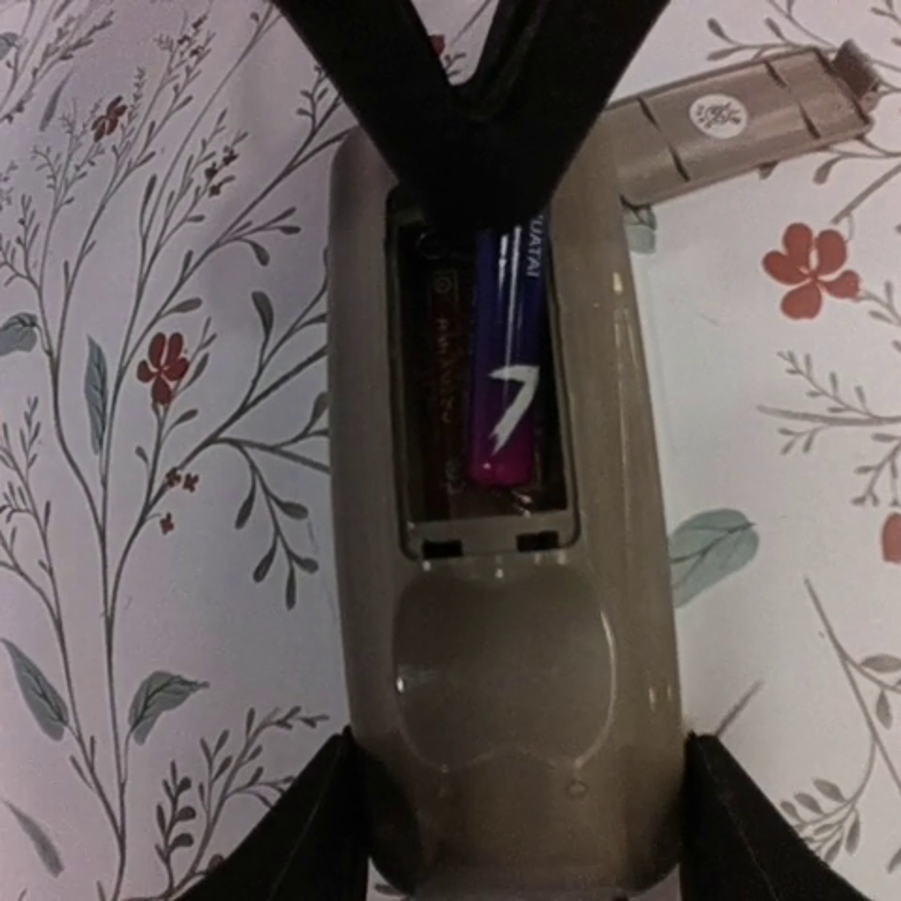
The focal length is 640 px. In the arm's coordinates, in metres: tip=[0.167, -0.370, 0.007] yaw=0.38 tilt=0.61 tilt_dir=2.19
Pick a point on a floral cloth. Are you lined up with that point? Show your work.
Floral cloth: pixel (860, 346)
Going straight down, the gripper lands at: (523, 766)
Offset right in the picture ≈ 0.058 m
Offset up in the picture ≈ 0.068 m
Picture right, in the arm's axes = (cos(yaw), sin(yaw)) = (cos(0.38), sin(0.38)) = (0.929, 0.371)
Picture up, in the arm's axes = (-sin(yaw), cos(yaw)) = (-0.371, 0.929)
Move = offset right × picture right + offset up × picture up = 0.058 × (0.929, 0.371) + 0.068 × (-0.371, 0.929) = (0.029, 0.085) m
Goal = tip + move = (0.167, -0.370) + (0.029, 0.085) = (0.196, -0.285) m
Distance to move = √(0.029² + 0.085²) = 0.090 m
Lined up (within 0.02 m)? 0.090 ≥ 0.02, so no
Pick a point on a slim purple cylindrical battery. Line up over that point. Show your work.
Slim purple cylindrical battery: pixel (511, 261)
Going straight down, the gripper lands at: (523, 766)
Offset right in the picture ≈ 0.001 m
Offset up in the picture ≈ 0.075 m
Picture right, in the arm's axes = (cos(yaw), sin(yaw)) = (cos(0.38), sin(0.38)) = (0.929, 0.371)
Picture up, in the arm's axes = (-sin(yaw), cos(yaw)) = (-0.371, 0.929)
Move = offset right × picture right + offset up × picture up = 0.001 × (0.929, 0.371) + 0.075 × (-0.371, 0.929) = (-0.027, 0.070) m
Goal = tip + move = (0.167, -0.370) + (-0.027, 0.070) = (0.140, -0.300) m
Distance to move = √((-0.027)² + 0.070²) = 0.075 m
Lined up already (within 0.02 m)? 0.075 ≥ 0.02, so no
